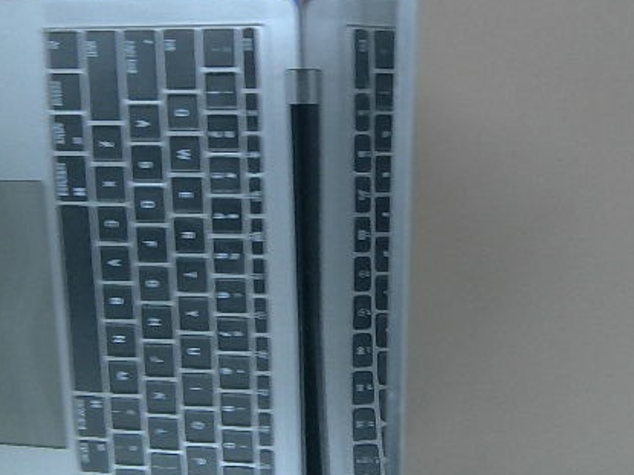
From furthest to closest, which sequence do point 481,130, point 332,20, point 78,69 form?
point 481,130
point 78,69
point 332,20

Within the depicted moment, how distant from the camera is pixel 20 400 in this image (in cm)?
37.2

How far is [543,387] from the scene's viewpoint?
39.8 cm

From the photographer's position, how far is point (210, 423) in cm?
37.2

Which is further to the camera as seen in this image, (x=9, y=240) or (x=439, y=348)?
(x=439, y=348)

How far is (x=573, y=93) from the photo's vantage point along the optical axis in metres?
0.366

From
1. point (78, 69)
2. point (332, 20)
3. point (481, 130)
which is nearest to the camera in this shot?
point (332, 20)

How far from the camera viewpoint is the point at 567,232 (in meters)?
0.381

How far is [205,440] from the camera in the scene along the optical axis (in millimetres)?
374

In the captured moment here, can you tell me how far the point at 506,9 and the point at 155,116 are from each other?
0.609 ft

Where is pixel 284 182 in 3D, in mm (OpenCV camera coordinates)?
(-16, -27, 351)

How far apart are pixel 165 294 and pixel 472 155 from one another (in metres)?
0.174

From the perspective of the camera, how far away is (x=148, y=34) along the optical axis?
1.115 ft

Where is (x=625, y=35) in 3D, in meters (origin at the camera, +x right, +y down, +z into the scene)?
(0.161, -0.105, 0.360)

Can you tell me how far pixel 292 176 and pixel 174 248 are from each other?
68 millimetres

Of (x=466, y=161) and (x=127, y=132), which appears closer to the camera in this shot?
(x=127, y=132)

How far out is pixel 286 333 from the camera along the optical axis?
36.6cm

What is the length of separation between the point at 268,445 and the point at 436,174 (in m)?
0.167

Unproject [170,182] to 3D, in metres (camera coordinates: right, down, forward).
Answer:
(-0.072, -0.027, 0.348)

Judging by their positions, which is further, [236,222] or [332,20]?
[236,222]

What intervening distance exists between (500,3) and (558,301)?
16.3cm

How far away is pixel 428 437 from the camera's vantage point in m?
0.402

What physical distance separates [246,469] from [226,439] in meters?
0.020
